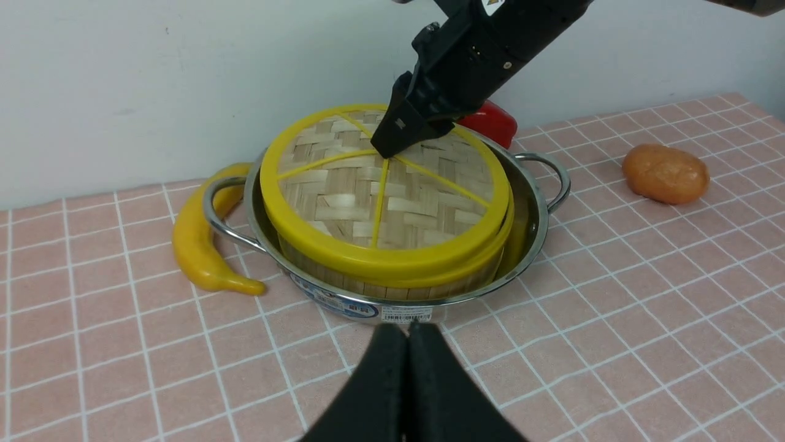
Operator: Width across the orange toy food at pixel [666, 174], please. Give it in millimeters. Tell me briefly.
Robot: To fit around the orange toy food at pixel [666, 174], the fingers should spread 62 millimeters.
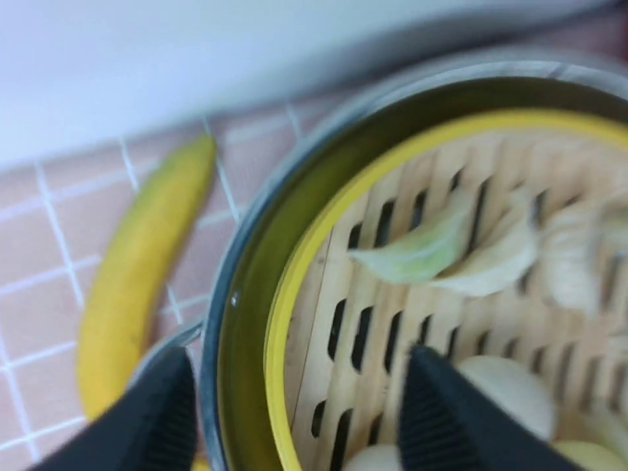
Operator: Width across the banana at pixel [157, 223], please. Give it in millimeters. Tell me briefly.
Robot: To fit around the banana at pixel [157, 223], the fingers should spread 31 millimeters.
